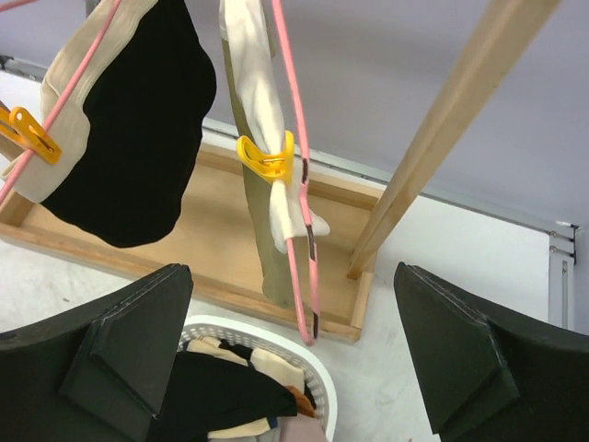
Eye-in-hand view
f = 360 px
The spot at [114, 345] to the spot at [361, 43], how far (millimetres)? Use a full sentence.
The 3D distance between the spot at [114, 345] and the spot at [361, 43] comes to 478mm.

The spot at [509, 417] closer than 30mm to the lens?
nope

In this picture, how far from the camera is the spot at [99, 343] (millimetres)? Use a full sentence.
The scene depth at the spot at [99, 343] is 83mm.

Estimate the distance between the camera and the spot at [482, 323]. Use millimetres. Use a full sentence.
The distance between the lens and the spot at [482, 323] is 80mm.

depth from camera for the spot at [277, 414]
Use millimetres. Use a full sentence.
The distance between the lens and the spot at [277, 414] is 378mm.

